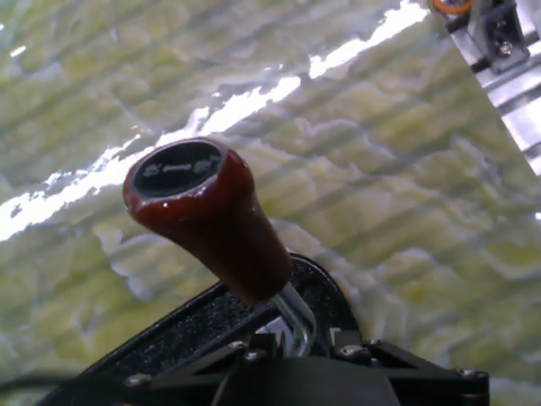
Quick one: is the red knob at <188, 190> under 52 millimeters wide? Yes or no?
yes

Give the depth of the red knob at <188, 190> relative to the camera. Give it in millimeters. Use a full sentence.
Relative to the camera, the red knob at <188, 190> sits at a depth of 179 millimeters.

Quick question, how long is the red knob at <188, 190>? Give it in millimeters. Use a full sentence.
The overall length of the red knob at <188, 190> works out to 75 millimeters.

